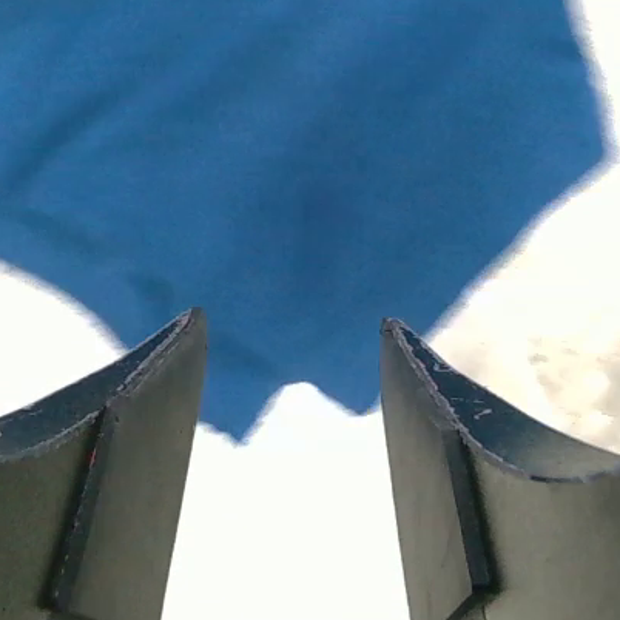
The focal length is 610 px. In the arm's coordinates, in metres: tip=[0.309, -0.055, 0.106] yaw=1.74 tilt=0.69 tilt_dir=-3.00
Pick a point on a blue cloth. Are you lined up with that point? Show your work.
Blue cloth: pixel (281, 108)
Where the gripper would land if lowered straight down: (297, 258)
Error right in the image ≈ -0.006 m
Error up in the image ≈ 0.058 m
Image right, in the arm's axes = (cos(yaw), sin(yaw)) = (cos(1.74), sin(1.74)) = (-0.168, 0.986)
Image up, in the arm's axes = (-sin(yaw), cos(yaw)) = (-0.986, -0.168)
Move = error right × image right + error up × image up = -0.006 × (-0.168, 0.986) + 0.058 × (-0.986, -0.168) = (-0.056, -0.016) m
Goal = tip + move = (0.309, -0.055) + (-0.056, -0.016) = (0.253, -0.071) m
Length of the move = √((-0.056)² + (-0.016)²) = 0.058 m
Lined up (within 0.02 m)? 0.058 ≥ 0.02, so no
